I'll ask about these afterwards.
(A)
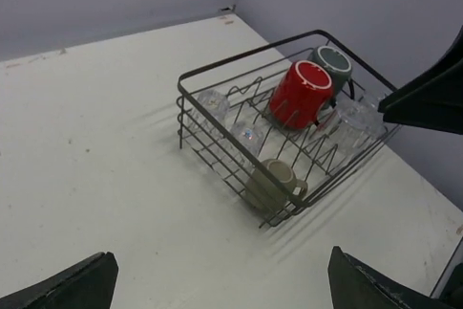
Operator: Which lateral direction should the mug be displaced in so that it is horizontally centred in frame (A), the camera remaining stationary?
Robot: left
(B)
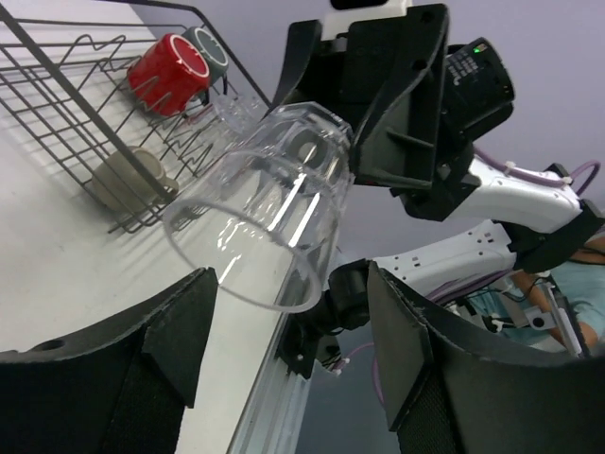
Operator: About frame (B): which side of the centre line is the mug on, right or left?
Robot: left
